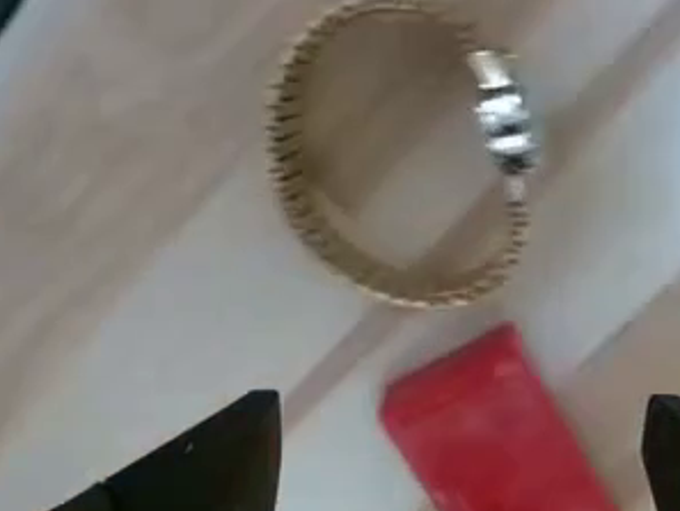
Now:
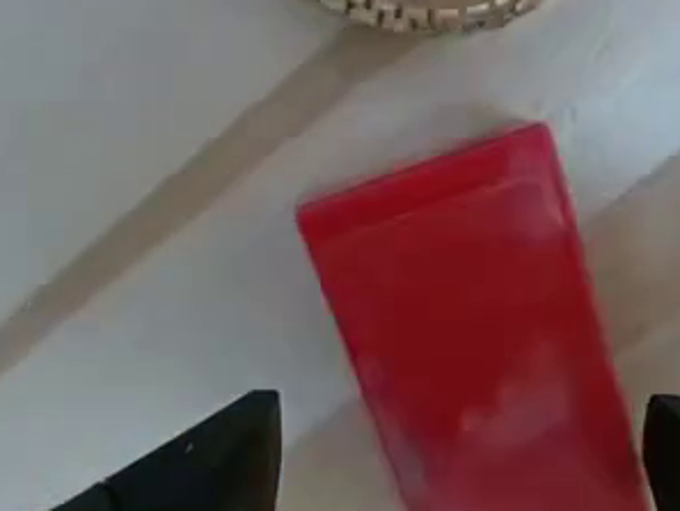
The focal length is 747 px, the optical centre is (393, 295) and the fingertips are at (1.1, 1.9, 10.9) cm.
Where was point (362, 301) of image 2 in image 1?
[422, 459]
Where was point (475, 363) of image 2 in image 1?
[496, 489]
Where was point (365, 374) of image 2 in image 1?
[435, 497]
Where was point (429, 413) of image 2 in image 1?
out of view
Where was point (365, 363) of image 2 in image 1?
[433, 490]
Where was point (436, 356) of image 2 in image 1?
[472, 487]
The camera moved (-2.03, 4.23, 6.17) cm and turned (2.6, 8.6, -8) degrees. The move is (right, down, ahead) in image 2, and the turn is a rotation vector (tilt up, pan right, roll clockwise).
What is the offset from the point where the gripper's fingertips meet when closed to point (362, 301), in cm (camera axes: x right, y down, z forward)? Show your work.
Match in image 1: (422, 459)
Lens distortion: small
Without the rotation = (422, 459) rotated by (-2.6, -8.6, 8) degrees = (284, 491)
Shift in y = 491 - 301 = 190 px
Pixels from centre = 491 - 295 = 196 px
Depth = (focal length * move down - pixels from centre * move ahead) / shift = (747 * 4.23 - 196 * 6.17) / 190 = (3159.81 - 1209.32) / 190 = 1950.49 / 190 = 10.3 cm
Right of the camera = (x - centre x) * depth / focal length = (362 - 393) * 10.3 / 747 = -0.4 cm
Down from the camera = (y - centre y) * depth / focal length = (301 - 295) * 10.3 / 747 = 0.1 cm
From the fingertips = (right, down, depth) - fingertips = (-0.4, 0.1, 10.3) - (1.1, 1.9, 10.9) = (-1.5, -1.8, -0.6) cm
Would closing now pinch that exact spot? no
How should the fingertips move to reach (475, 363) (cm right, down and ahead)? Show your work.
Match in image 1: (496, 489)
Lens distortion: small
Without the rotation = (496, 489) rotated by (-2.6, -8.6, 8) degrees = (354, 529)
Shift in y = 529 - 363 = 166 px
Pixels from centre = 529 - 295 = 234 px
Depth = (focal length * move down - pixels from centre * move ahead) / shift = (747 * 4.23 - 234 * 6.17) / 166 = (3159.81 - 1443.78) / 166 = 1716.03 / 166 = 10.3 cm
Right of the camera = (x - centre x) * depth / focal length = (475 - 393) * 10.3 / 747 = 1.1 cm
Down from the camera = (y - centre y) * depth / focal length = (363 - 295) * 10.3 / 747 = 0.9 cm
From the fingertips = (right, down, depth) - fingertips = (1.1, 0.9, 10.3) - (1.1, 1.9, 10.9) = (0.0, -1.0, -0.6) cm
Would closing now pinch that exact spot? maybe
